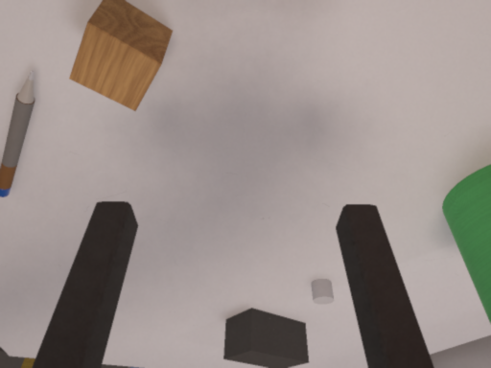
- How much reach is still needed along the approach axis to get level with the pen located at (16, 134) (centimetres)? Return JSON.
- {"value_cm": 7.8}
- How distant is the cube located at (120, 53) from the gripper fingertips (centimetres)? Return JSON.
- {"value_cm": 7.2}
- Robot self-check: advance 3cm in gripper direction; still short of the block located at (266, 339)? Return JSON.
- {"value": true}
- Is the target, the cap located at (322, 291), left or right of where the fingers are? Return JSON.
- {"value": "right"}
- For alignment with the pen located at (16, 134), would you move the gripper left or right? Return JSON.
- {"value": "left"}
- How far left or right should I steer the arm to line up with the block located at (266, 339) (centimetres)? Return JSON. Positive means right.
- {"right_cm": 2.6}
